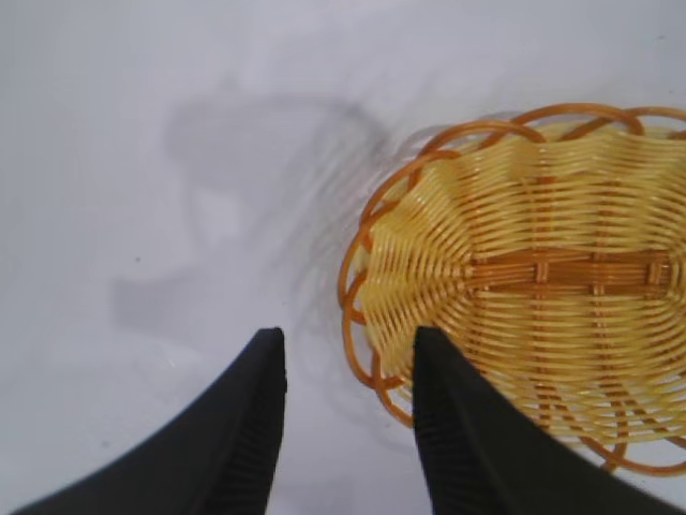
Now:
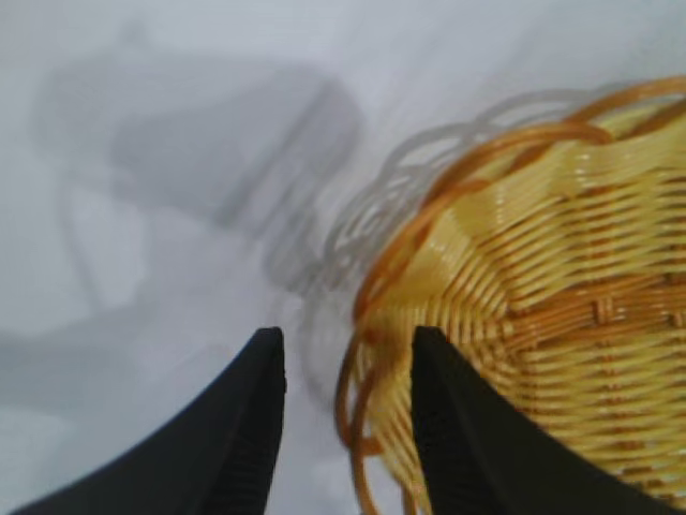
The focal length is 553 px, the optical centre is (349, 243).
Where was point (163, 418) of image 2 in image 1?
[230, 336]
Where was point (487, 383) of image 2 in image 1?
on the gripper
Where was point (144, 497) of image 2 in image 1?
on the gripper
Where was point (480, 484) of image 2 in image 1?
on the gripper
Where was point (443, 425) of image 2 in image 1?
on the gripper
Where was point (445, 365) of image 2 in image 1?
on the gripper
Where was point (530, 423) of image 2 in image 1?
on the gripper
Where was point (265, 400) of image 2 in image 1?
on the gripper
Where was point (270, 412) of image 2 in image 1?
on the gripper
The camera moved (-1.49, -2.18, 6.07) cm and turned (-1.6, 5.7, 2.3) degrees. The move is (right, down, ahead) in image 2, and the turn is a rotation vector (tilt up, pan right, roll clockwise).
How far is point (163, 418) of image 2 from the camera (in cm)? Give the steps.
Same point in image 1: (230, 336)
Lens distortion: small
Without the rotation = (230, 336) rotated by (1.6, -5.7, -2.3) degrees = (175, 328)
Disparity in y = 328 − 418 = -90 px
Pixels from centre = 328 − 243 = 85 px
Depth = (focal length × move down − pixels from centre × move ahead) ÷ disparity = (553 × (-2.18) − 85 × 6.07) ÷ (-90) = (-1205.54 − 515.95) ÷ (-90) = -1721.49 ÷ (-90) = 19.1 cm
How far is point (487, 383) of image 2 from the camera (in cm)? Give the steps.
Same point in image 1: it moves with the camera, so can't triangulate
Depth ≈ 9.7 cm
